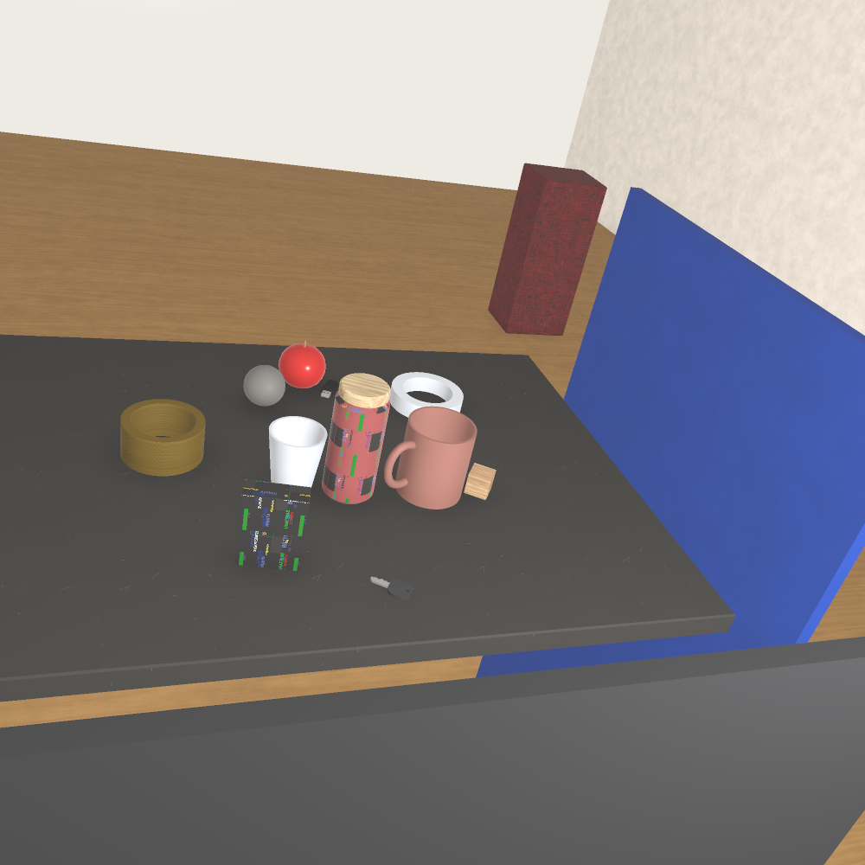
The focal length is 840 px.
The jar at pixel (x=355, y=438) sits 96.4cm from the camera.
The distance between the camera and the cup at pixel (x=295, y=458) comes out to 96.8cm.
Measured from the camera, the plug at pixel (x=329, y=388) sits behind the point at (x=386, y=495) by 18.2cm.
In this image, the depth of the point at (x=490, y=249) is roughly 465.8cm.
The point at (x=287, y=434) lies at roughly 101.8cm from the camera.
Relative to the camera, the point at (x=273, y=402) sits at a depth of 115.8cm.
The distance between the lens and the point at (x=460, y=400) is 124.8cm.
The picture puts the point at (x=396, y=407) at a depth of 123.2cm.
